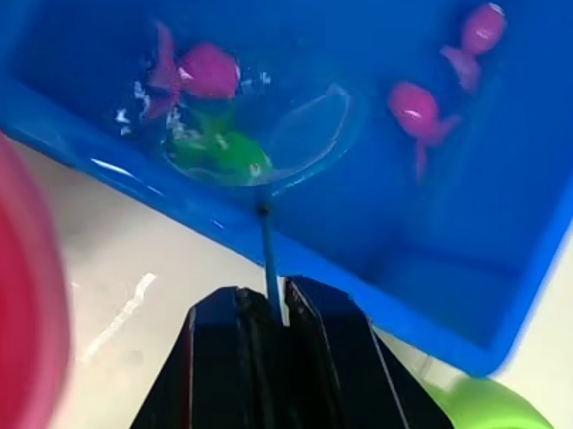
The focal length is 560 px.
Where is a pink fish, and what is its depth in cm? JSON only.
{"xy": [204, 67], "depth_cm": 19.1}
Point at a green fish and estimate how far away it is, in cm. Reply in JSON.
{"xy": [222, 152], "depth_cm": 20.4}
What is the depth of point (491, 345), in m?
0.20
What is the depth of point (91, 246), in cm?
19.3
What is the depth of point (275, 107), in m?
0.21
